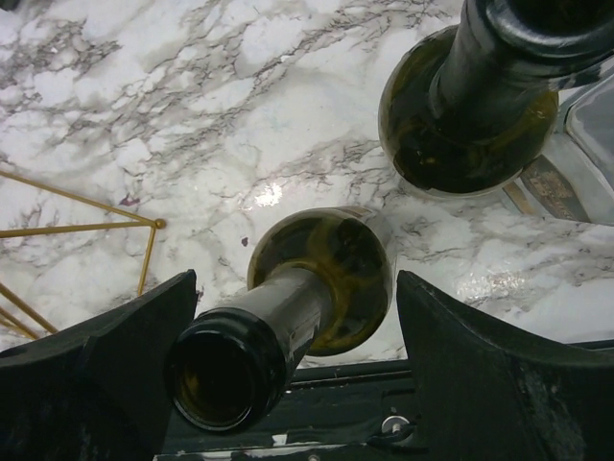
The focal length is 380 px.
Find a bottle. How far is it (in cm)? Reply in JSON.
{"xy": [470, 103], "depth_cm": 11.0}
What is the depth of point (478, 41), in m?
0.073
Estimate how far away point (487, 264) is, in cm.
33.8
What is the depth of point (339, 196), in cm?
36.5
